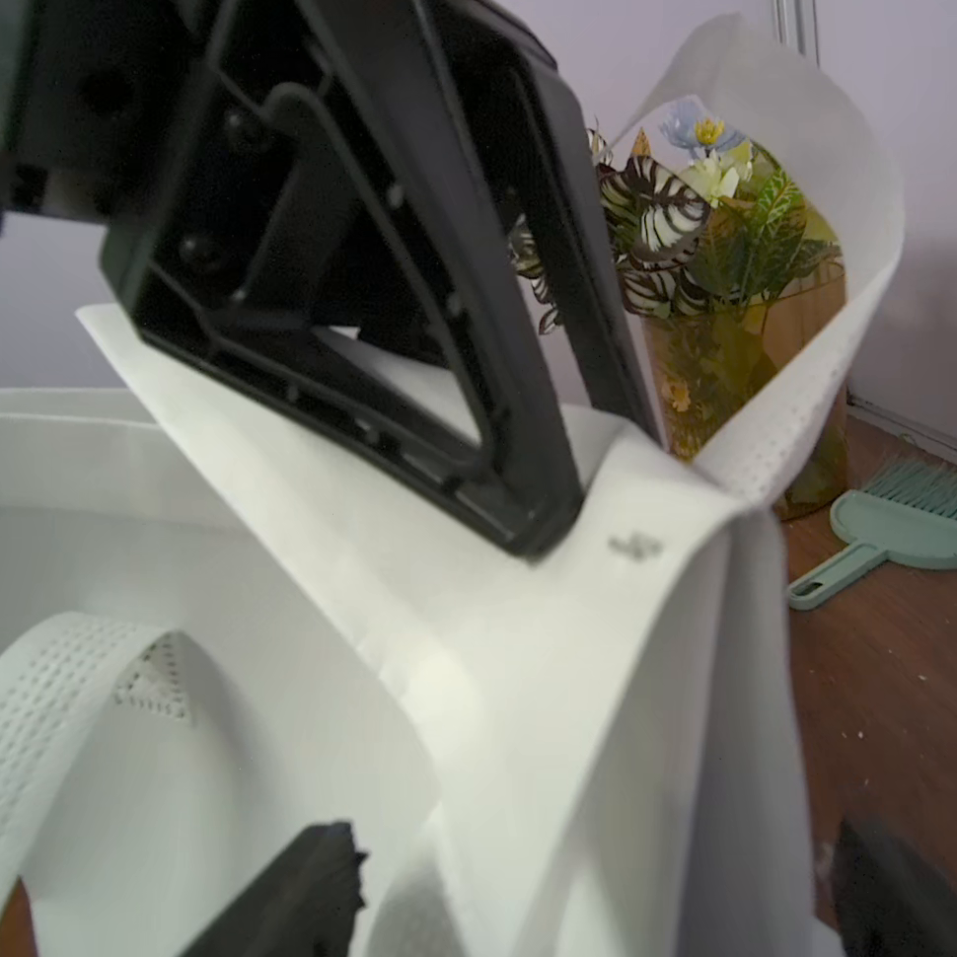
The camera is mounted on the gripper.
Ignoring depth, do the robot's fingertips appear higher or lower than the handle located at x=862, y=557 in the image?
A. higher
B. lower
B
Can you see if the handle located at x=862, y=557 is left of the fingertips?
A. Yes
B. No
B
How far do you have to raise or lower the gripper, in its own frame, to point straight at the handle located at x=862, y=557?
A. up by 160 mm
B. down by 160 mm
B
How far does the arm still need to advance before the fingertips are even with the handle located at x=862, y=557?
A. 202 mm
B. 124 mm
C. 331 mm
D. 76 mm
C
